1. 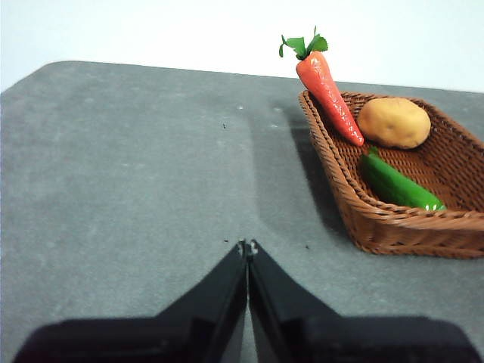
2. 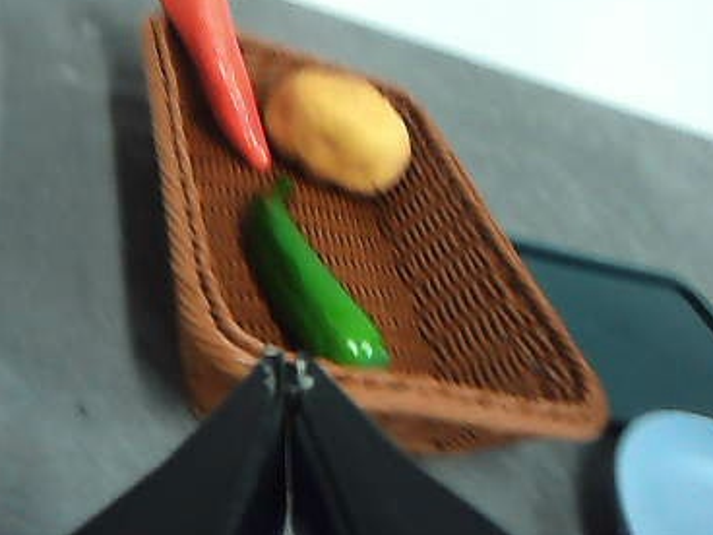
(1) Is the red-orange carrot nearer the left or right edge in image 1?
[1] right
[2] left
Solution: 1
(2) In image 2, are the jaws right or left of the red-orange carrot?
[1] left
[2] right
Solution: 2
